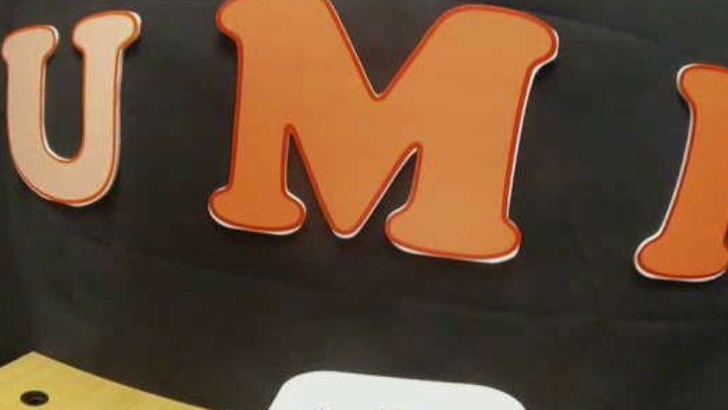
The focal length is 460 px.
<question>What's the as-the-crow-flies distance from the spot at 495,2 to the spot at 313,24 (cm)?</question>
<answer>19.2</answer>
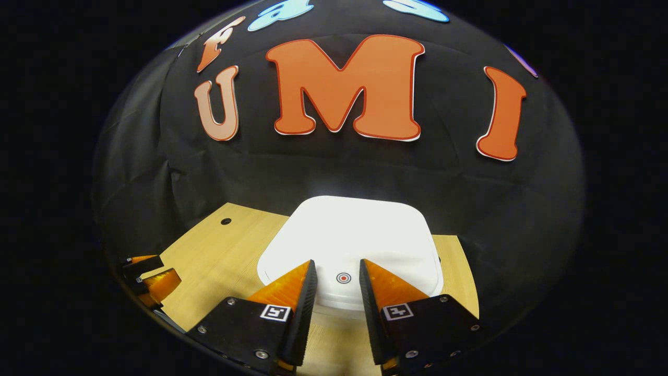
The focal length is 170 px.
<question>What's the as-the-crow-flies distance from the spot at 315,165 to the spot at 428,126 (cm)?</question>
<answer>29.9</answer>
